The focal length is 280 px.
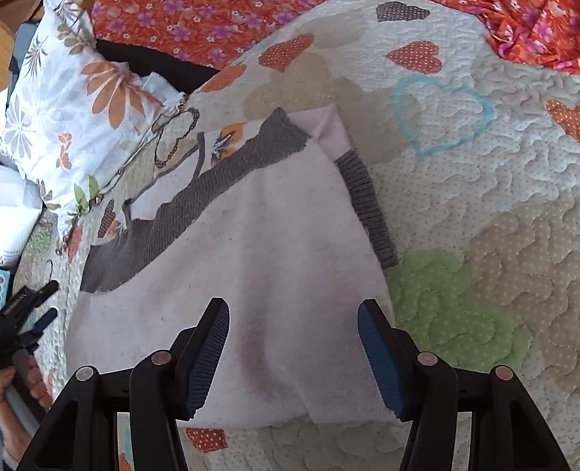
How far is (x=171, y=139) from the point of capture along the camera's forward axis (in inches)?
14.64

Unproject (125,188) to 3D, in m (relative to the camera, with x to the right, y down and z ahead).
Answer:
(-0.276, -0.079, 0.401)

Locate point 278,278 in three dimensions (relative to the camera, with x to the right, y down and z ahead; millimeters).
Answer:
(-7, 26, 162)

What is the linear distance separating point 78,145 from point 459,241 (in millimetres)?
567

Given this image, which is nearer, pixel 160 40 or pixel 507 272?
pixel 507 272

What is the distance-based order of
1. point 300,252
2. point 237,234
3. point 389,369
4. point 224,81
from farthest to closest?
point 224,81
point 237,234
point 300,252
point 389,369

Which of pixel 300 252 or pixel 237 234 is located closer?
pixel 300 252

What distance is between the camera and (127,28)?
32.2 centimetres

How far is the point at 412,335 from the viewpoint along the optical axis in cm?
13.4

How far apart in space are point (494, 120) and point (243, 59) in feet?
1.254

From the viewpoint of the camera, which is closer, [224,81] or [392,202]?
[392,202]

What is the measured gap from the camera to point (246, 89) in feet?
1.040

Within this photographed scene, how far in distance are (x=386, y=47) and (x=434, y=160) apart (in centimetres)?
16.2

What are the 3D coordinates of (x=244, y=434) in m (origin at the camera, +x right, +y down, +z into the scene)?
(-0.031, 0.135, 0.150)

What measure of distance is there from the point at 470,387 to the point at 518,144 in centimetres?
17.5

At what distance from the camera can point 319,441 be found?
5.04 inches

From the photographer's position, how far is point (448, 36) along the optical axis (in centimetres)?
20.2

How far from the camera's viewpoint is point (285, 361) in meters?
0.138

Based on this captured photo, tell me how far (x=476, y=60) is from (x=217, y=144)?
0.286 meters

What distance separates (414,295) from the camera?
14.4 centimetres

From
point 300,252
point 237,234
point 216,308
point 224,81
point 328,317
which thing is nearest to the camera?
point 216,308

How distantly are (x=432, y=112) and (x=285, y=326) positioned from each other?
194 millimetres

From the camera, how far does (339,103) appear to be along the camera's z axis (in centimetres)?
23.5
